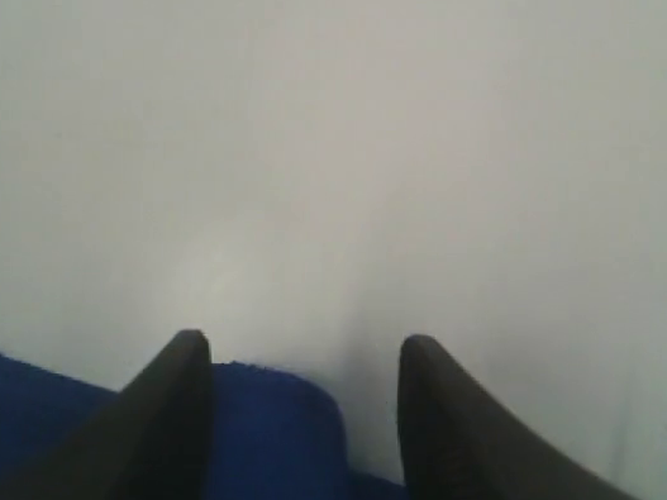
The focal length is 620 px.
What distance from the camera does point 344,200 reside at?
15.3 cm

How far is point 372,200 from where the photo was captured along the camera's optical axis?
0.496ft

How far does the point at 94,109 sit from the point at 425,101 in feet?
0.332

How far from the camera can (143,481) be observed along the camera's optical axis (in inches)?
2.92

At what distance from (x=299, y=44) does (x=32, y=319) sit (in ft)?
0.353

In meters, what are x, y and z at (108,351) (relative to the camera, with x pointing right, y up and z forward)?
(-0.060, -0.027, 0.166)

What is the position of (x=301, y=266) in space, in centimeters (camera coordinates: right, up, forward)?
(-0.8, -0.4, 15.3)

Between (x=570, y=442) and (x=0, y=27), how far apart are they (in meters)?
0.211

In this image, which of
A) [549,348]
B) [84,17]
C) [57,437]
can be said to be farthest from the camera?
[84,17]

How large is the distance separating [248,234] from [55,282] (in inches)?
2.41

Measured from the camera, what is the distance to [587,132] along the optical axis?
0.455 ft

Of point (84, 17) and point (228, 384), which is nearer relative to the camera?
point (228, 384)

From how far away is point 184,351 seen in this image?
104mm

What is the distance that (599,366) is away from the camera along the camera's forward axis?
0.129 metres

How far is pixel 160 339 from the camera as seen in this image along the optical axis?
161 millimetres

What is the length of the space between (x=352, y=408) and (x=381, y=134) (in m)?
0.065

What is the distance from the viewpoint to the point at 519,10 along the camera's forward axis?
0.149m

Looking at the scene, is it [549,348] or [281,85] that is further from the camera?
[281,85]

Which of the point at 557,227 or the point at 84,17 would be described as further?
the point at 84,17

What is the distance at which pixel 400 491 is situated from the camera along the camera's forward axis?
0.445ft

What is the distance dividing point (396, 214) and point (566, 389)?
5.1 cm

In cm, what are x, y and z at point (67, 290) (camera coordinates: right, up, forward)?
(-7.5, -1.1, 17.4)

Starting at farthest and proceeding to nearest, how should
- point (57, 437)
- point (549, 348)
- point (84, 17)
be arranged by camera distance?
point (84, 17) > point (57, 437) > point (549, 348)
